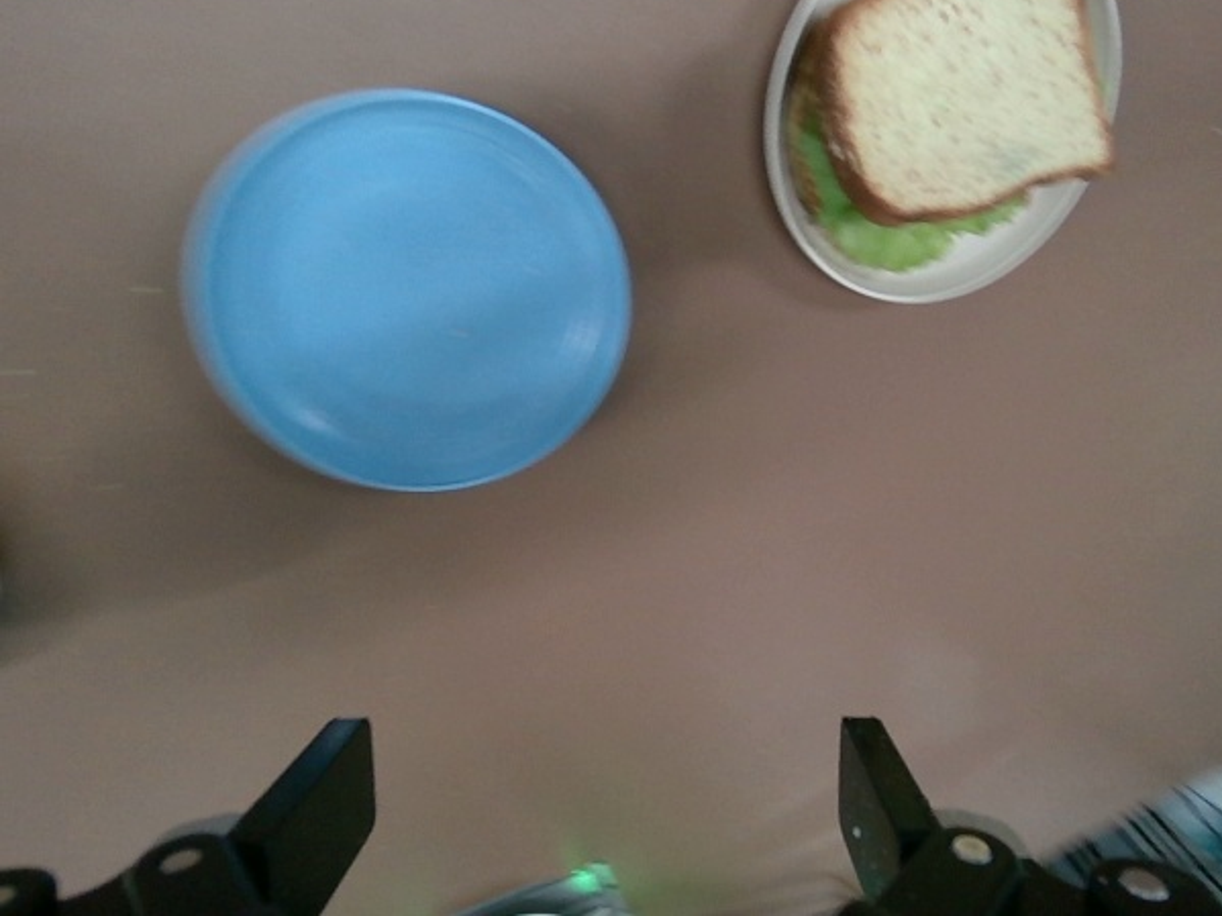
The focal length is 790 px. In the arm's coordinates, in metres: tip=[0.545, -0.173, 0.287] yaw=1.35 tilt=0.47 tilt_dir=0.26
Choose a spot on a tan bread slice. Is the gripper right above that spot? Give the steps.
Tan bread slice: at (959, 84)
Spot straight below the gripper: (508, 297)
Error right in the picture ≈ 0.205 m
Error up in the picture ≈ 0.099 m
Picture right, in the arm's axes = (cos(yaw), sin(yaw)) = (cos(1.35), sin(1.35)) = (0.219, 0.976)
Picture up, in the arm's axes = (-sin(yaw), cos(yaw)) = (-0.976, 0.219)
Move = error right × picture right + error up × picture up = 0.205 × (0.219, 0.976) + 0.099 × (-0.976, 0.219) = (-0.052, 0.222) m
New position = tip + move = (0.545, -0.173) + (-0.052, 0.222) = (0.493, 0.049) m
Distance to move = √((-0.052)² + 0.222²) = 0.228 m
Lined up (within 0.02 m)? 0.228 ≥ 0.02, so no
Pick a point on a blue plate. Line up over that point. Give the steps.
Blue plate: at (411, 282)
Spot straight below the gripper: (508, 297)
Error right in the picture ≈ -0.047 m
Error up in the picture ≈ 0.012 m
Picture right, in the arm's axes = (cos(yaw), sin(yaw)) = (cos(1.35), sin(1.35)) = (0.219, 0.976)
Picture up, in the arm's axes = (-sin(yaw), cos(yaw)) = (-0.976, 0.219)
Move = error right × picture right + error up × picture up = -0.047 × (0.219, 0.976) + 0.012 × (-0.976, 0.219) = (-0.022, -0.043) m
New position = tip + move = (0.545, -0.173) + (-0.022, -0.043) = (0.523, -0.216) m
Distance to move = √((-0.022)² + (-0.043)²) = 0.048 m
Lined up before the move (within 0.02 m)? 0.048 ≥ 0.02, so no
